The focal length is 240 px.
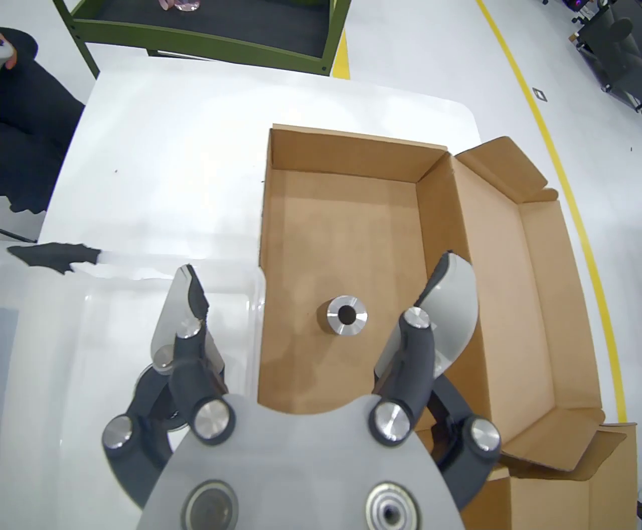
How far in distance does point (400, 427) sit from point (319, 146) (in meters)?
0.270

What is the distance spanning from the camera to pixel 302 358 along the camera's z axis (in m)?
0.249

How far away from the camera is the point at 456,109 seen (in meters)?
0.394

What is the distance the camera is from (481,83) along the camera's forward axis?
137.1 cm

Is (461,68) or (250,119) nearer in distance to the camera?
(250,119)

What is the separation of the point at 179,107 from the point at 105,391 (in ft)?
1.126

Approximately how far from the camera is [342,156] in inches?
11.22

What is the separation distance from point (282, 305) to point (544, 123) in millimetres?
2069

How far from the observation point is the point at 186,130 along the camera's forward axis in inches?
12.04

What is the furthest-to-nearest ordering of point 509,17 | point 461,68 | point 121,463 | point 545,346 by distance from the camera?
point 509,17
point 461,68
point 545,346
point 121,463

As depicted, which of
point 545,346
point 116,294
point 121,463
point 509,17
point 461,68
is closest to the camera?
point 121,463

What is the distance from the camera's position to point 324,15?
68.1cm

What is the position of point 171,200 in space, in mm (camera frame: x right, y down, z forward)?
(-169, -63, 279)

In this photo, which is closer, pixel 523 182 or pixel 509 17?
pixel 523 182

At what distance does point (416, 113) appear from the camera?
37.5 centimetres

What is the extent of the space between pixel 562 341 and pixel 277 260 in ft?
1.334

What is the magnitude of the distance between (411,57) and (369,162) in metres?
1.515

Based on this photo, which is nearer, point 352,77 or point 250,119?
point 250,119

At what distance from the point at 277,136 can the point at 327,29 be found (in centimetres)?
66.6

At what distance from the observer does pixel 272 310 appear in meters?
0.257

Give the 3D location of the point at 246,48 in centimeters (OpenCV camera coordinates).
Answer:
(-16.4, -48.6, 54.7)

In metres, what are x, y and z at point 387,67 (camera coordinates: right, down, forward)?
(0.394, -1.007, 1.252)

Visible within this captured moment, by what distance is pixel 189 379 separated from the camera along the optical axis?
7.1 cm
